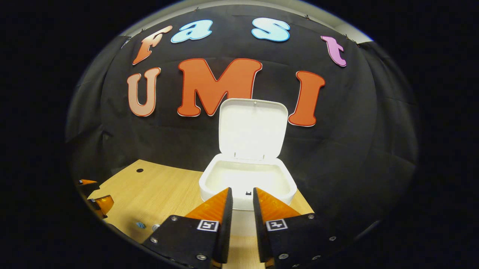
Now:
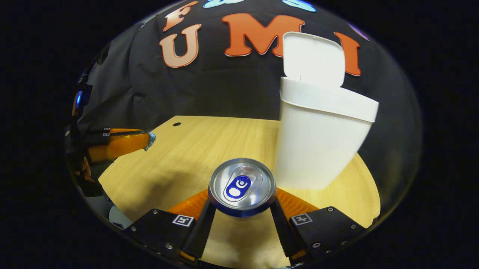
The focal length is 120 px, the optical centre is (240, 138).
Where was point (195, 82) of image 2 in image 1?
[154, 134]
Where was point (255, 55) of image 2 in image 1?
[204, 115]
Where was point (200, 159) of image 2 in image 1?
[157, 210]
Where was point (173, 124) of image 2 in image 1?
[136, 170]
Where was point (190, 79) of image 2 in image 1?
[150, 129]
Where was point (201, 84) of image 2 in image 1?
[159, 137]
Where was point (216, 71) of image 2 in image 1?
[170, 127]
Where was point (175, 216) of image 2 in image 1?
on the gripper
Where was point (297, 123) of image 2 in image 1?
hidden
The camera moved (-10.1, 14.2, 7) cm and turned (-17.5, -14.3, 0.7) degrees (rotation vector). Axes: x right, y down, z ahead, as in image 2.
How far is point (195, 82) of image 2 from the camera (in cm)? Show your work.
Match in image 1: (154, 134)
Lens distortion: too large to triangulate
Estimated depth ≈ 56.9 cm
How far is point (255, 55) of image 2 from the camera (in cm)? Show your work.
Match in image 1: (204, 115)
Lens distortion: too large to triangulate
Estimated depth ≈ 40.2 cm
